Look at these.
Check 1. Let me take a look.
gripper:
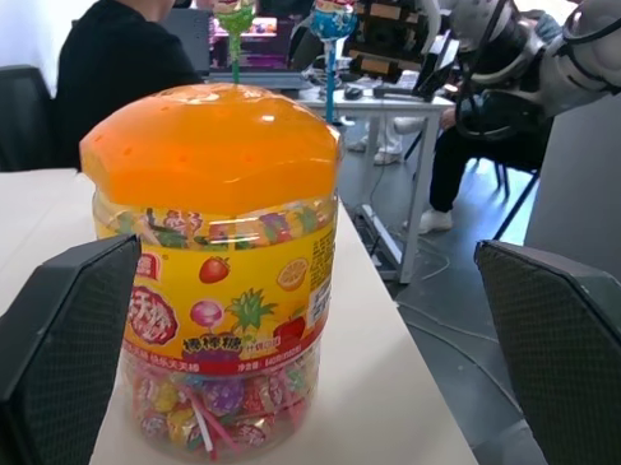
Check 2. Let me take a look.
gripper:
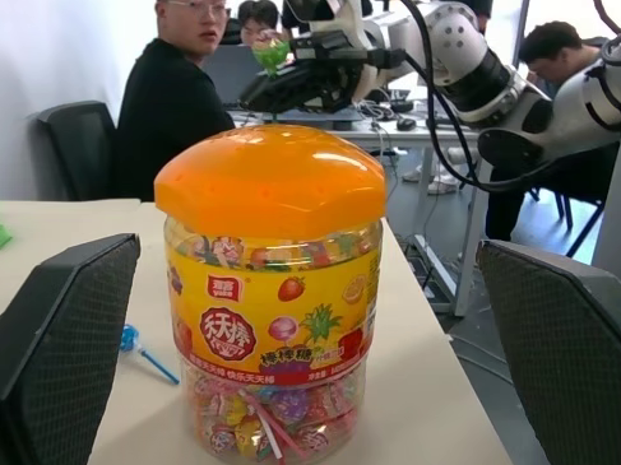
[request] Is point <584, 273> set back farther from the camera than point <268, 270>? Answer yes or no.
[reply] no
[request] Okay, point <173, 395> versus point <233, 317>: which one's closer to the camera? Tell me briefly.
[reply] Point <233, 317> is closest.
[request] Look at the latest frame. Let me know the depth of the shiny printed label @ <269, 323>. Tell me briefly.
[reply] 26.4 cm from the camera.
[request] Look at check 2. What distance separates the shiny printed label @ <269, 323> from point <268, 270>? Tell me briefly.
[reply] Looks like 3.0 cm.
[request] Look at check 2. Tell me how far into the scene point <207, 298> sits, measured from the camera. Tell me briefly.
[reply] Point <207, 298> sits about 26.9 cm away.
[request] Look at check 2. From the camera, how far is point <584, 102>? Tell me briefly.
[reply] Roughly 43.2 cm.
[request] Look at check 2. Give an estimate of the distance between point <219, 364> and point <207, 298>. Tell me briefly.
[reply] About 4.2 cm apart.
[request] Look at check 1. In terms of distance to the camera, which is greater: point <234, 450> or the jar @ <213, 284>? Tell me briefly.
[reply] I'd go with point <234, 450>.
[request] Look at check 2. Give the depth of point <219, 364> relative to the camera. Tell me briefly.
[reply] It's 28.3 cm away.
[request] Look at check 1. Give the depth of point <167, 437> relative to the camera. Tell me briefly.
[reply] About 28.9 cm from the camera.
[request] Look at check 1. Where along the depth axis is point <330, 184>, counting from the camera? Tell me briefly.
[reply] Estimated at 24.0 cm.
